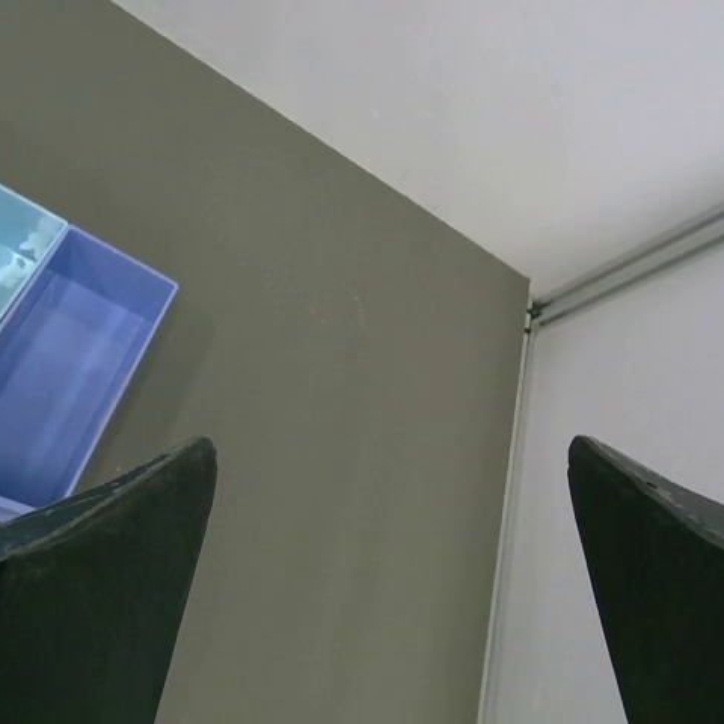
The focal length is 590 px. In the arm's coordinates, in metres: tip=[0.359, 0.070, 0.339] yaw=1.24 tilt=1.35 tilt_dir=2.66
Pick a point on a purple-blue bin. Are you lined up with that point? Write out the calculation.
Purple-blue bin: pixel (11, 438)
Going straight down, the gripper lands at: (125, 563)
Offset right in the picture ≈ -0.083 m
Offset up in the picture ≈ 0.070 m
Picture right, in the arm's axes = (cos(yaw), sin(yaw)) = (cos(1.24), sin(1.24)) = (0.325, 0.946)
Picture up, in the arm's axes = (-sin(yaw), cos(yaw)) = (-0.946, 0.325)
Move = offset right × picture right + offset up × picture up = -0.083 × (0.325, 0.946) + 0.070 × (-0.946, 0.325) = (-0.093, -0.056) m
Goal = tip + move = (0.359, 0.070) + (-0.093, -0.056) = (0.266, 0.014) m
Distance to move = √((-0.093)² + (-0.056)²) = 0.109 m
Lined up (within 0.02 m)? 0.109 ≥ 0.02, so no
